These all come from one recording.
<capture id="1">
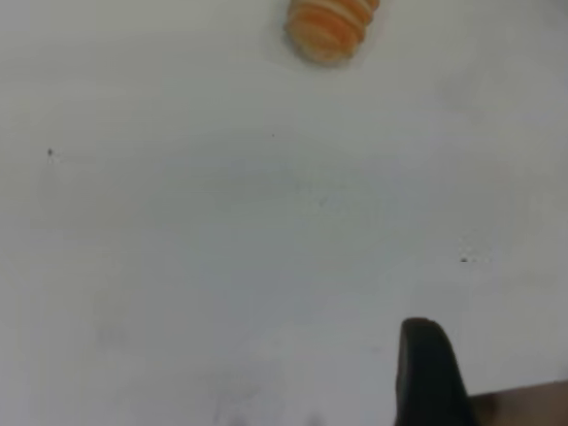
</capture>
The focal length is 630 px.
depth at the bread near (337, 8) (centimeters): 45.2
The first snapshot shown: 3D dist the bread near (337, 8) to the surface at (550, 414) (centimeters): 31.2
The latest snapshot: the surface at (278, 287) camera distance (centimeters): 42.9
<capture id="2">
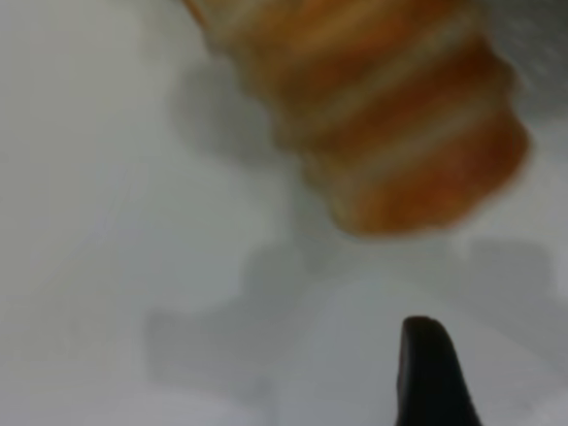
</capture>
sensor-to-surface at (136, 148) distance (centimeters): 20.0
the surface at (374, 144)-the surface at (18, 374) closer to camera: surface at (374, 144)
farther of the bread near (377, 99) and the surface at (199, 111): surface at (199, 111)
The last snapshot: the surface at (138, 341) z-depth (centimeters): 20.9
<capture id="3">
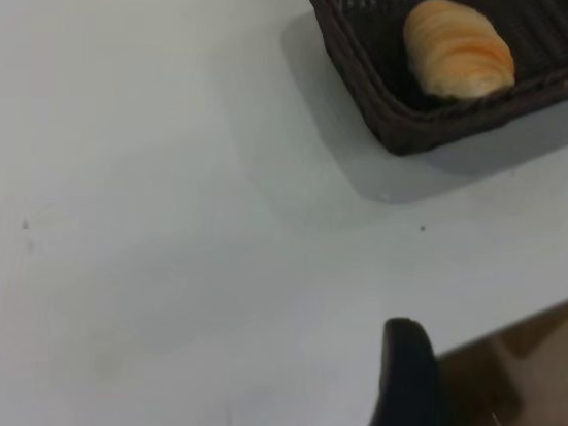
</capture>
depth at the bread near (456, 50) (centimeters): 46.2
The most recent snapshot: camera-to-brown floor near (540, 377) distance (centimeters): 126.1
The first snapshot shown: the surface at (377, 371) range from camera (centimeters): 41.3
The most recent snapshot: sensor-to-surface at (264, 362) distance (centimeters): 43.5
